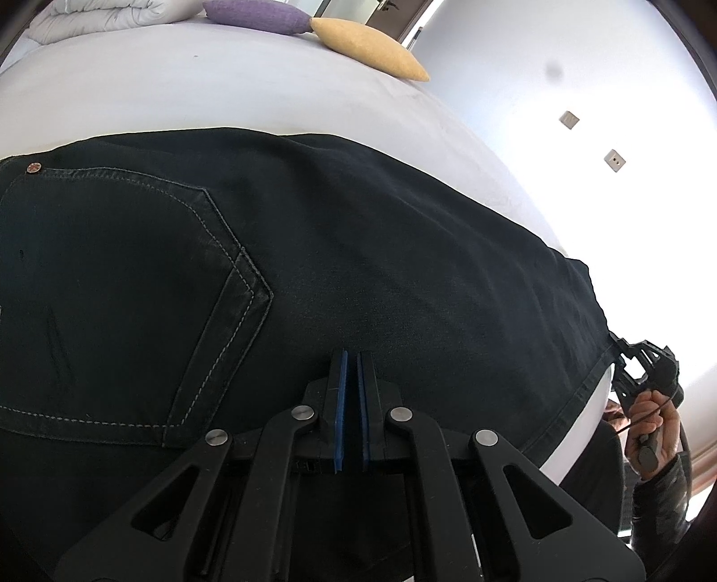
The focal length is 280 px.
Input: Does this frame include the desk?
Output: Nope.
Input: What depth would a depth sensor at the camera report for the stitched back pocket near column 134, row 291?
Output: Around 0.097 m.
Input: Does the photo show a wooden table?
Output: Nope.
